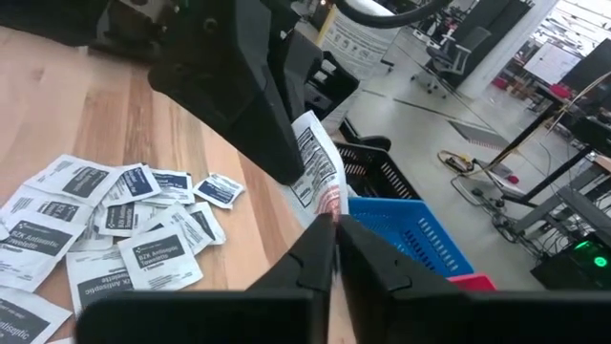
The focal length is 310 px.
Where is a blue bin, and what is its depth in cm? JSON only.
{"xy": [399, 219], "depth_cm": 42.1}
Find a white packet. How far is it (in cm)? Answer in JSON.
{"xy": [77, 178], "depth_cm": 27.9}
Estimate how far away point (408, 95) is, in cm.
435.7
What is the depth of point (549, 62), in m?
4.073
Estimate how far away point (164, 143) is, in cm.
36.5
